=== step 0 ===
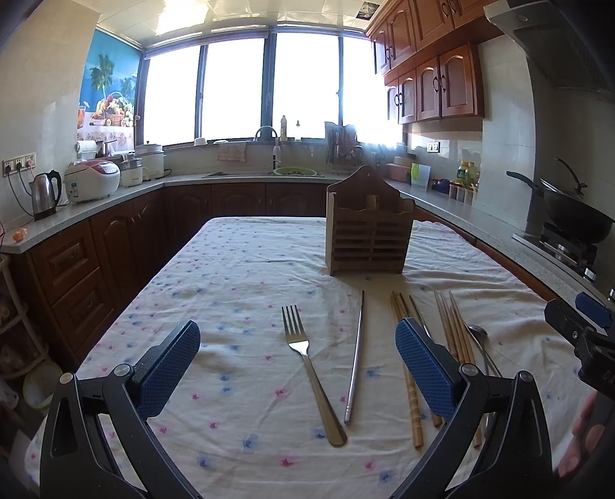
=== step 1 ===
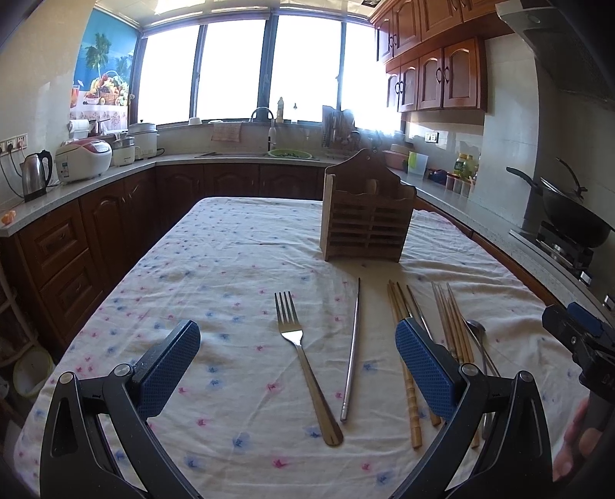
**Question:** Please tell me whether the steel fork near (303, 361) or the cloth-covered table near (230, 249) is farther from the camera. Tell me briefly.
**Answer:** Probably the cloth-covered table.

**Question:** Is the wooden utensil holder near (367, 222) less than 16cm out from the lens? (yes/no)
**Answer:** No

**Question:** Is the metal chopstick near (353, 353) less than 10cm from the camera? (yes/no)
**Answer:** No

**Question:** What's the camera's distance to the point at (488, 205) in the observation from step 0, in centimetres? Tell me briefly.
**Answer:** Looks like 78cm.

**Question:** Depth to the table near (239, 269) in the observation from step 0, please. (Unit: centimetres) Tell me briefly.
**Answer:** I'd estimate 40cm.

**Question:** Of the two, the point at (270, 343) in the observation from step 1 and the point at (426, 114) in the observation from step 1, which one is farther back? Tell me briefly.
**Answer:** The point at (426, 114) in the observation from step 1, it's more distant.

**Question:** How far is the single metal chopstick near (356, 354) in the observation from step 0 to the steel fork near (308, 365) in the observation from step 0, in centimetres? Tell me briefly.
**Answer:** That's roughly 5cm.

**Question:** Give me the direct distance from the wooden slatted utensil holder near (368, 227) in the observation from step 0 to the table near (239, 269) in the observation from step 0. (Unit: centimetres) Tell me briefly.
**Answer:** Roughly 23cm.

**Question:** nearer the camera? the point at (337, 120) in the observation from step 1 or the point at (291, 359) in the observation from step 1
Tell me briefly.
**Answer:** Should be the point at (291, 359) in the observation from step 1.

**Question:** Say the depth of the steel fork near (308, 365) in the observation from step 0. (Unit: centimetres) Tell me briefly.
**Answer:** Looks like 22cm.

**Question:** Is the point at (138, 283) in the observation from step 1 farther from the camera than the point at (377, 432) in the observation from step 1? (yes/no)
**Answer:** Yes

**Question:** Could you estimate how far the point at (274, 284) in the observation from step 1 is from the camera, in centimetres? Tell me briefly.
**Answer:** 31cm or so.

